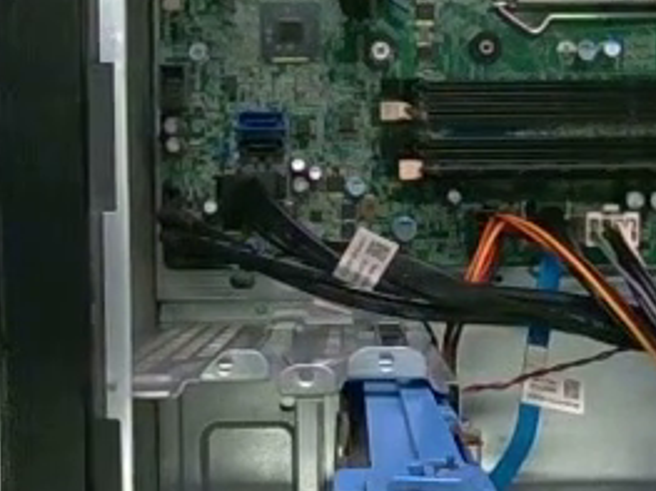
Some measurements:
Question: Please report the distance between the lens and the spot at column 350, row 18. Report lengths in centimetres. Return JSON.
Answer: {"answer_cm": 36.1}

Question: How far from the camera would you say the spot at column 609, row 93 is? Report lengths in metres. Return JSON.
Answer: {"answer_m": 0.353}

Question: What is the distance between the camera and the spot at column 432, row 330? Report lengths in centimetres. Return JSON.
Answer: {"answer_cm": 32.2}

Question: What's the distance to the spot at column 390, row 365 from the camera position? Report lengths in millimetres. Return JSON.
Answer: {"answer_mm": 230}

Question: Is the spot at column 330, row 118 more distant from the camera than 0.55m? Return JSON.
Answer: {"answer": false}

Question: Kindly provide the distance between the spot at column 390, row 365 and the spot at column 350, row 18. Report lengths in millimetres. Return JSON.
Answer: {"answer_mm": 172}

